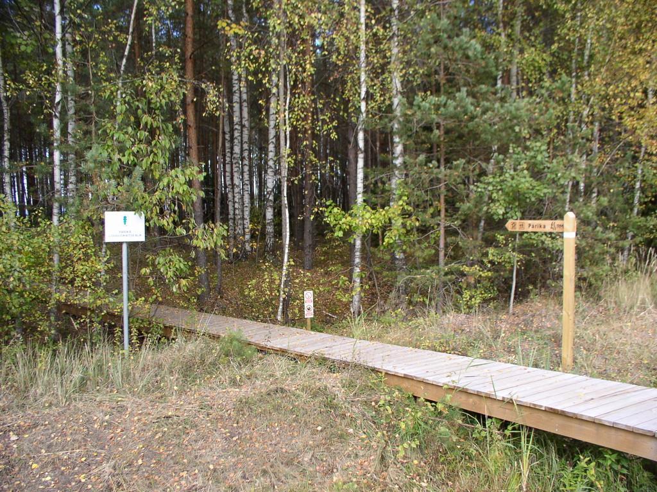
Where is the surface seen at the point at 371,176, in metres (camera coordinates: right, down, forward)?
(0.89, -1.44, 9.70)

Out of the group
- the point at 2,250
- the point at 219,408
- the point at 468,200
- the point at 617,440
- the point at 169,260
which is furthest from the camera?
the point at 468,200

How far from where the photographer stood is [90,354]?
5.77 meters

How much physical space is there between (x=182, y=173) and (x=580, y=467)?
5849 mm

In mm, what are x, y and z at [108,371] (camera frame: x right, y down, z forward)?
(-2562, 1458, 5402)

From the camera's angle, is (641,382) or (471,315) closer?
(641,382)

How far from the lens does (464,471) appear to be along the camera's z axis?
389 cm

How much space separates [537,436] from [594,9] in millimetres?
9718

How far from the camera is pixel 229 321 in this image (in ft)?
27.0

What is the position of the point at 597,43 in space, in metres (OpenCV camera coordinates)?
(5.81, -4.36, 10.04)

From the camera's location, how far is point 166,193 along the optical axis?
6793 mm

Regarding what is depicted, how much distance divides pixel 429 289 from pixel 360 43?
5105mm

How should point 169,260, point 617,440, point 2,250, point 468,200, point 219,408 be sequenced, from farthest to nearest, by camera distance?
point 468,200
point 169,260
point 2,250
point 219,408
point 617,440

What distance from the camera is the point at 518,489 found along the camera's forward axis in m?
3.66

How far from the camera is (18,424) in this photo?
4.27 meters

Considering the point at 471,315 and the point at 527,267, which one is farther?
the point at 527,267

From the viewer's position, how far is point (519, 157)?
8.30 metres

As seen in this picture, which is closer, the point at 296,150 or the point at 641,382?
the point at 641,382

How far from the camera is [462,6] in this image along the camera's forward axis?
9.96 m

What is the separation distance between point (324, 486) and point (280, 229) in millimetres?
17157

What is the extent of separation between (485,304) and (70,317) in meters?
8.40

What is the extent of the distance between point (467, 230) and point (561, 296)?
7.18 feet

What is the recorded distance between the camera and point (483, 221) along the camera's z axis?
30.8 ft
